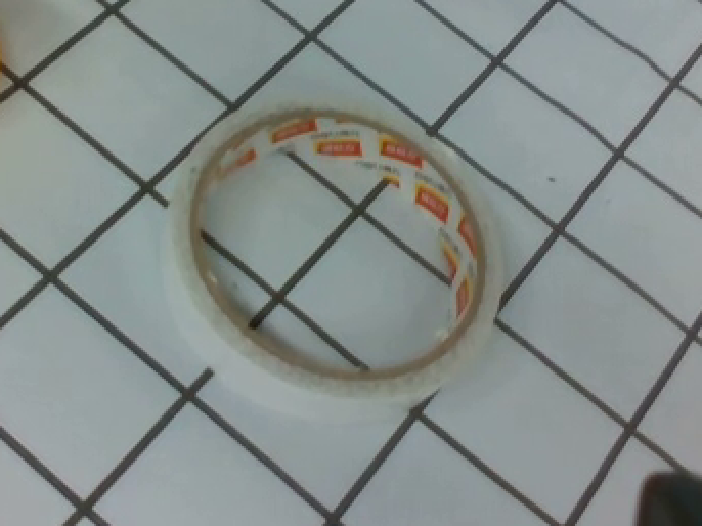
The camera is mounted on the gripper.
(1) Looking at this photo, is the spot at pixel (x=142, y=414) or the spot at pixel (x=531, y=203) farther from where the picture was taken?
Solution: the spot at pixel (x=531, y=203)
(2) Measure how far the tape roll at (x=336, y=254) and the spot at pixel (x=531, y=203) are from each other. I need it in millimetres.
Solution: 68 mm
(3) As seen in the photo, which lies farther from the camera: the spot at pixel (x=586, y=426) or the spot at pixel (x=68, y=424)?
Solution: the spot at pixel (x=586, y=426)
(4) I want to know how far the tape roll at (x=336, y=254) is from the camera. I need it in millimetres.
Solution: 352 mm
(5) How far does the camera sit from the spot at pixel (x=240, y=19) (millimetres)?
Solution: 380 mm
(6) distance from the spot at pixel (x=142, y=414) to the spot at pixel (x=215, y=109) (millimetres)?
Solution: 99 mm
